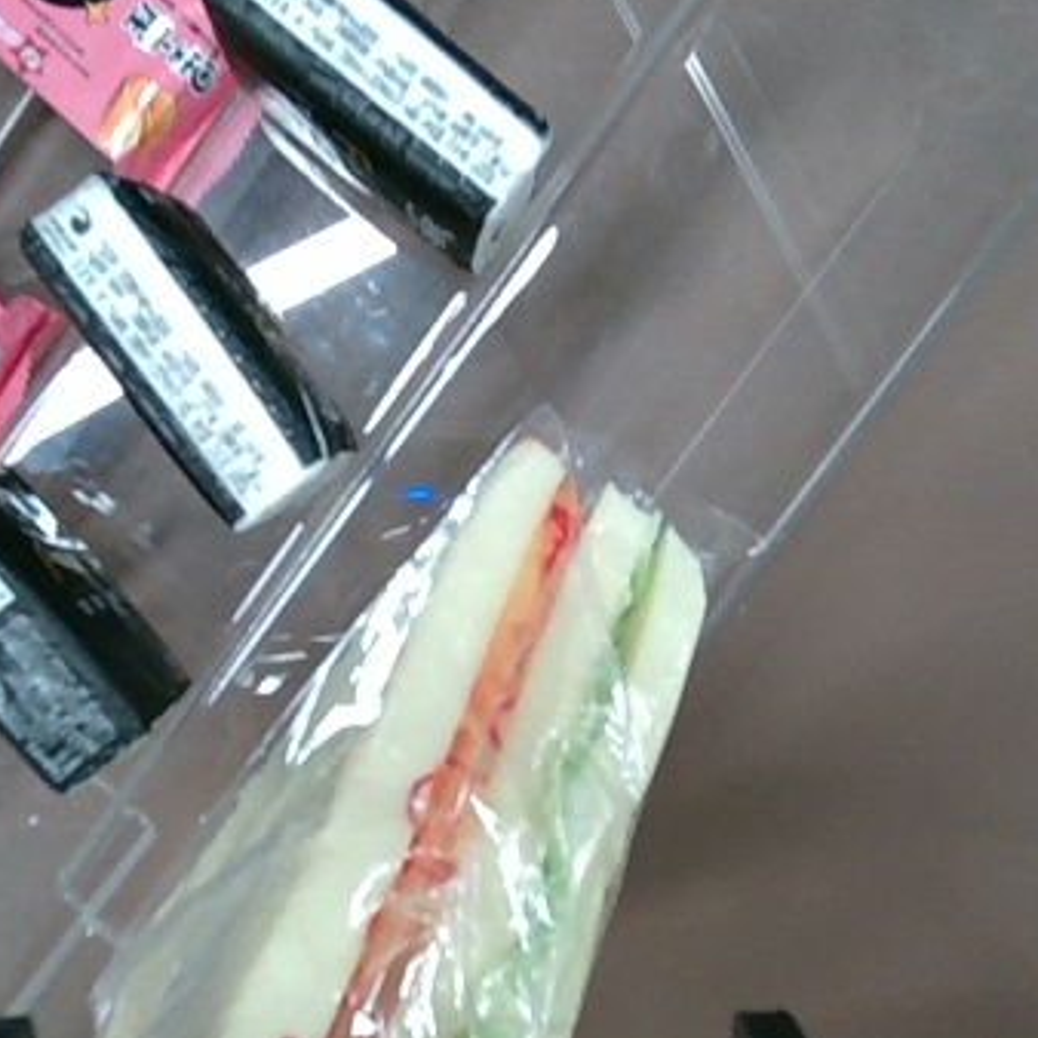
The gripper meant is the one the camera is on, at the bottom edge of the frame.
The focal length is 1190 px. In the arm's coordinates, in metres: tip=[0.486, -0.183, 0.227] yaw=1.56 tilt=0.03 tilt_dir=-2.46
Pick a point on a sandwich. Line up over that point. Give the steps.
Sandwich: pixel (431, 956)
Spot straight below the gripper: (396, 1025)
Error right in the image ≈ 0.004 m
Error up in the image ≈ 0.006 m
Image right, in the arm's axes = (cos(yaw), sin(yaw)) = (cos(1.56), sin(1.56)) = (0.011, 1.000)
Image up, in the arm's axes = (-sin(yaw), cos(yaw)) = (-1.000, 0.011)
Move = error right × image right + error up × image up = 0.004 × (0.011, 1.000) + 0.006 × (-1.000, 0.011) = (-0.006, 0.004) m
New position = tip + move = (0.486, -0.183) + (-0.006, 0.004) = (0.480, -0.179) m
Length of the move = √((-0.006)² + 0.004²) = 0.007 m
Lined up to begin with (within 0.02 m)? 0.007 < 0.02, so yes
